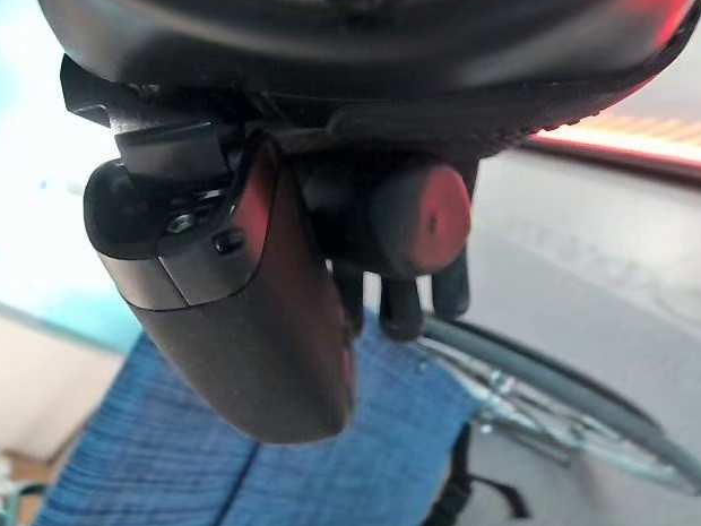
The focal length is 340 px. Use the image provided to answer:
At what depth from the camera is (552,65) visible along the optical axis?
0.163 ft

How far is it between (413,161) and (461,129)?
0.054ft

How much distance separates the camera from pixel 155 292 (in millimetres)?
55

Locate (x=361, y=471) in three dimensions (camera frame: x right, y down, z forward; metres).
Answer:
(0.007, 0.141, 0.227)

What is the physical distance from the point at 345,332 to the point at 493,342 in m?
0.17

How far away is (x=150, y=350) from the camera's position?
137 mm

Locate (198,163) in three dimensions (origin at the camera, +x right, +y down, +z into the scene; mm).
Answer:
(-25, -16, 56)

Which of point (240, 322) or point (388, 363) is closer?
point (240, 322)

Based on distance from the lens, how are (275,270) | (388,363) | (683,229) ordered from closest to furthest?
(275,270), (388,363), (683,229)

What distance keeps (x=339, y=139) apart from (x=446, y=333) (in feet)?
0.53

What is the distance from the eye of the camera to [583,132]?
84.9 centimetres

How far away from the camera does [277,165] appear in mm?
64

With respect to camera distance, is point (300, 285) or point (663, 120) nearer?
point (300, 285)

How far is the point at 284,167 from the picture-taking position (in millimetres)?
67

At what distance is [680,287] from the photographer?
61.5 cm

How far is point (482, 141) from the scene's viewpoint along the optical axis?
0.231 feet

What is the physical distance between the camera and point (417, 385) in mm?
260

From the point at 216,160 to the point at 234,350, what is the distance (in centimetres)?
3.4

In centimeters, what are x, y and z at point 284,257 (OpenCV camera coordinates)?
(-1.2, -0.1, 6.2)

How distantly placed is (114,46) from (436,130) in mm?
49

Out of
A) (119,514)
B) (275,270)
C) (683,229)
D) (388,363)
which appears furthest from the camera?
(683,229)

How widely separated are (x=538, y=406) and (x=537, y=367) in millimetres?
130

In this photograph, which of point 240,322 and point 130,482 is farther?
point 130,482
